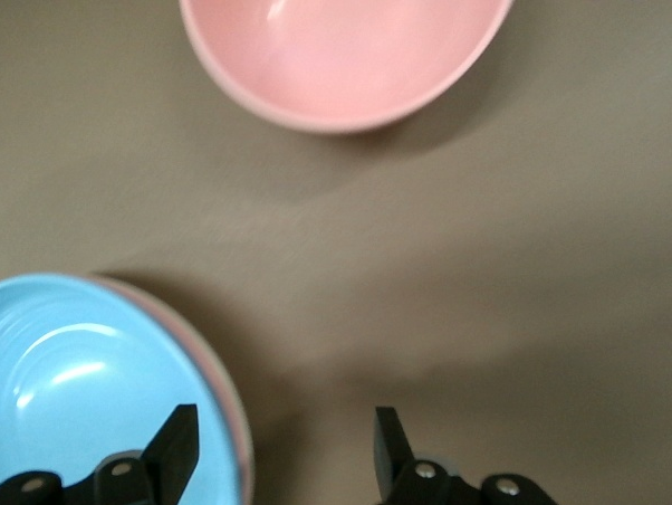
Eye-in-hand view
How does the arm need to move the fingertips, in the gripper frame, to reach the pink bowl at x=348, y=66? Round it. Say it as you would aloud. right by three centimetres / up by fifteen centimetres / forward by seven centimetres
How far must the end effector move forward until its tips are level with the blue plate at x=70, y=377? Round it. Say it as you would aloud. eight centimetres
Relative to where the hand is now, is the blue plate at x=70, y=377 left or right? left
